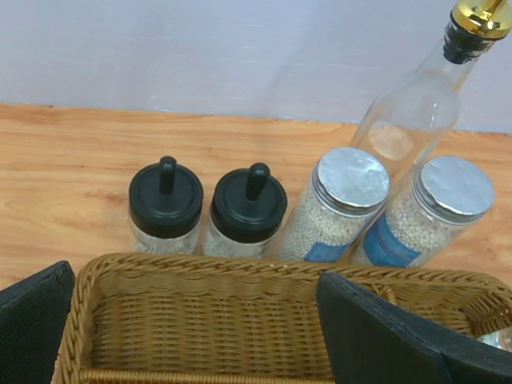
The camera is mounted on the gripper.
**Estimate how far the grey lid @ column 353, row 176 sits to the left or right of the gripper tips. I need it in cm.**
11.8 centimeters right, more or less.

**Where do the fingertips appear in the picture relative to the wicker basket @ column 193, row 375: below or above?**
In the picture, the fingertips are above the wicker basket @ column 193, row 375.

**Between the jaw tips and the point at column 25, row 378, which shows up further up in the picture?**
In the picture, the jaw tips appear further up.

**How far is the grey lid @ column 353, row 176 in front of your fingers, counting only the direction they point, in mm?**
Around 157 millimeters to go.

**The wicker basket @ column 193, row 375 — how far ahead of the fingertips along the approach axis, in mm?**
Still 40 millimeters.

